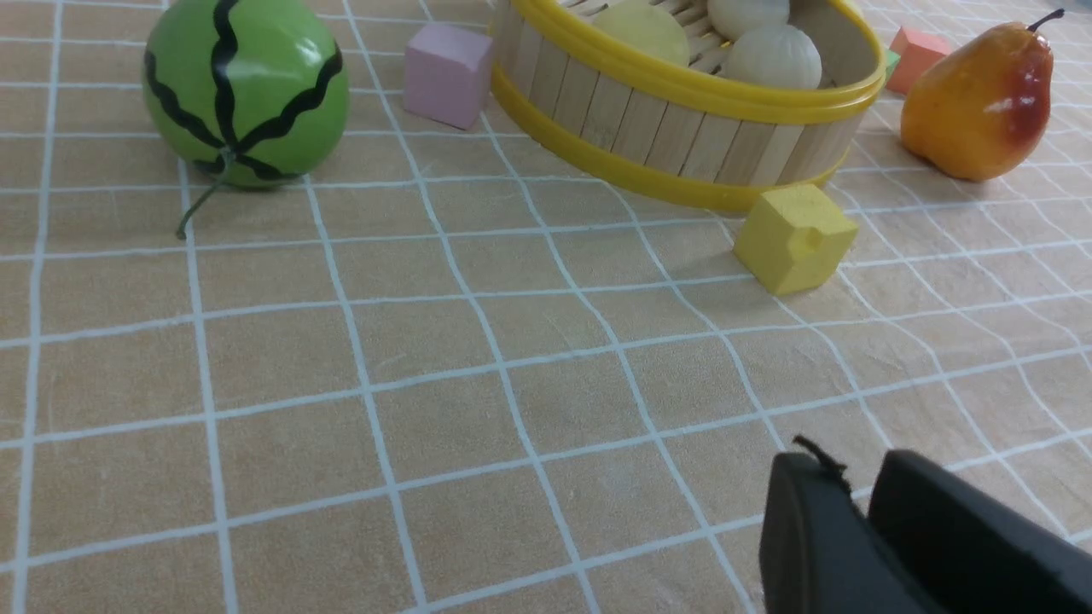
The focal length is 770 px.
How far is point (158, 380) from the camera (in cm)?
23.7
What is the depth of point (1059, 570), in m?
0.087
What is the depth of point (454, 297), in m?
0.293
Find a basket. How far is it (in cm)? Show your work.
Position in the image: (692, 137)
Edge pixels: (502, 105), (868, 105)
Size in pixels = 868 − 502 = 366 px
Real size ≈ 18.1 cm
Depth = focal length × real size / size in pixels = 770 × 18.1 / 366 = 38.1 cm
